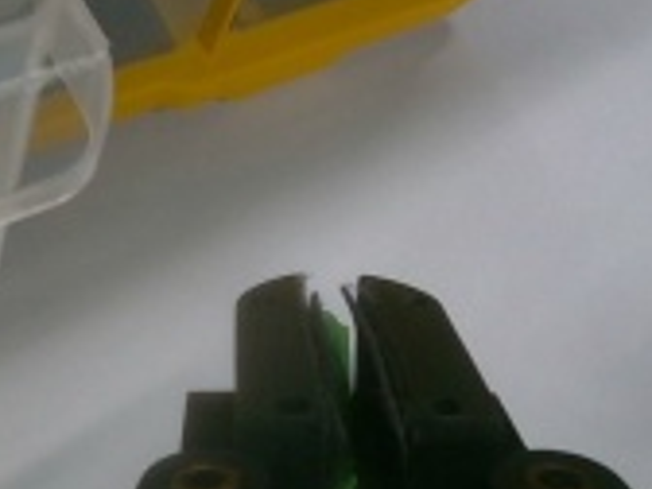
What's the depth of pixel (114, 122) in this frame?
Roughly 29.7cm from the viewpoint.
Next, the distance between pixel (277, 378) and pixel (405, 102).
The distance is about 28.3cm.
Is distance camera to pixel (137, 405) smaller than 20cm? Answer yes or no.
No.
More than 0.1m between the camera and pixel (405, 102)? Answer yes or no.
Yes.
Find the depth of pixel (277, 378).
Looks like 8.5cm.
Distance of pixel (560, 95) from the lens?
39.5cm from the camera.
